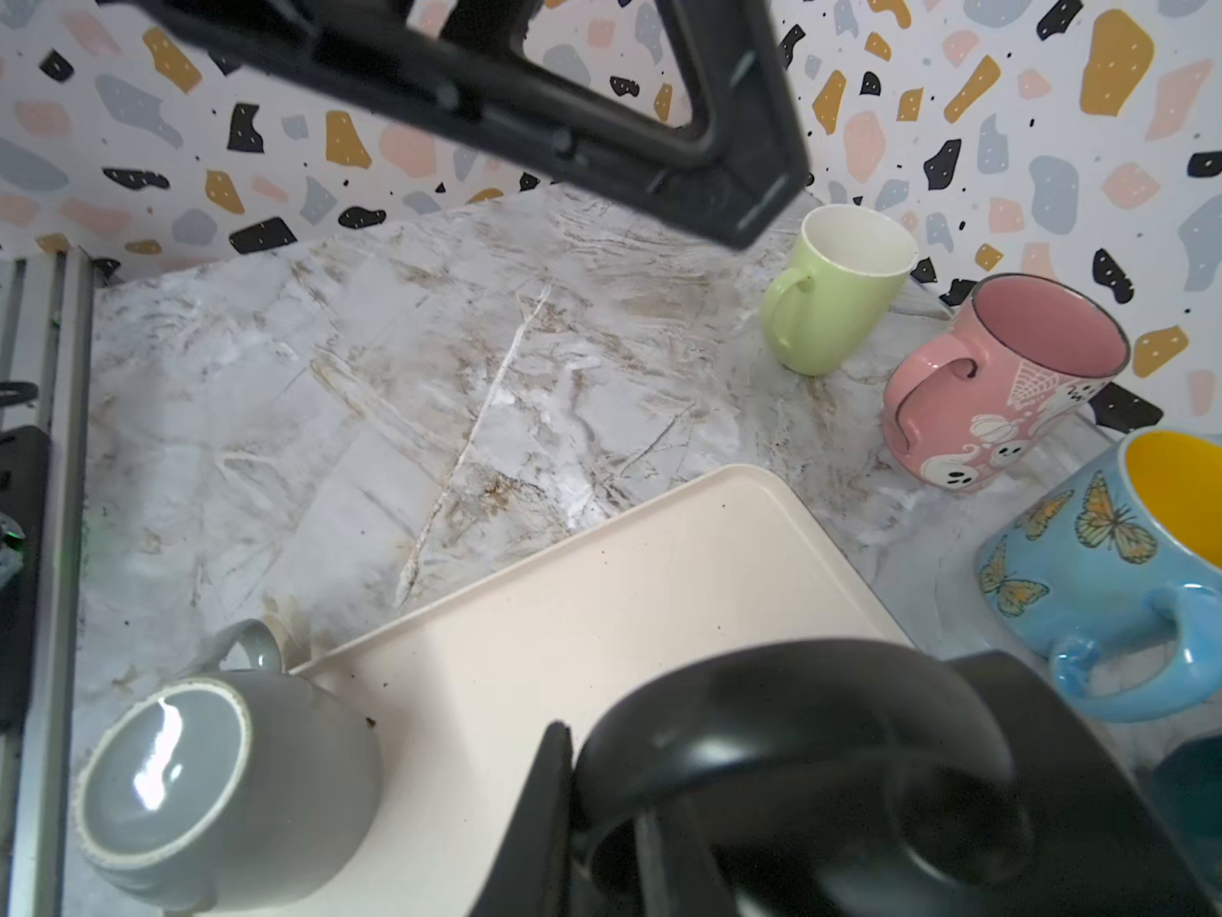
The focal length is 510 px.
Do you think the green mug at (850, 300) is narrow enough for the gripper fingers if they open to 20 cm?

yes

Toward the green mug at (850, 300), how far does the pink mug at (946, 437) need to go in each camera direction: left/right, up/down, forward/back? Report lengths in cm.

left 5.5 / up 9.0 / forward 1.9

